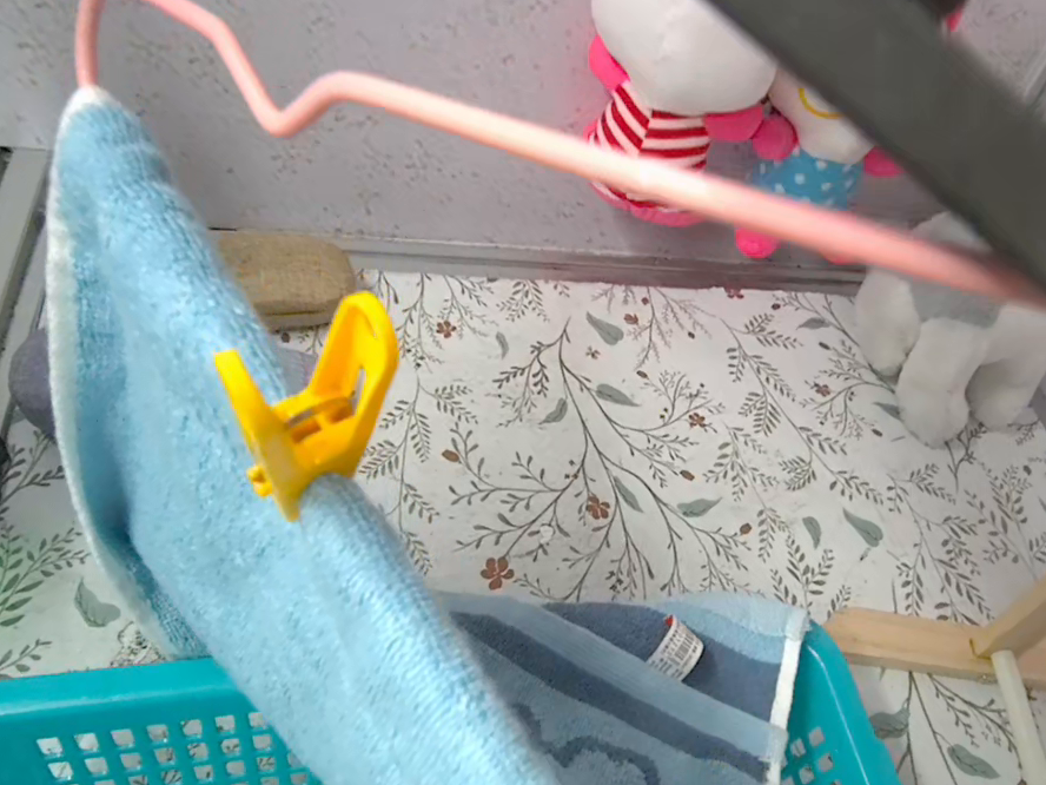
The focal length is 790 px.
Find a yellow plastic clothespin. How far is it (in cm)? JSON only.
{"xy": [308, 437], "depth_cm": 13.3}
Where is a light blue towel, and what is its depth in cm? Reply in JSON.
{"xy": [308, 604], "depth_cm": 15.0}
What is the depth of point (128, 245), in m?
0.155
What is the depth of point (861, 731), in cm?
32.5
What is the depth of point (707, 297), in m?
0.635
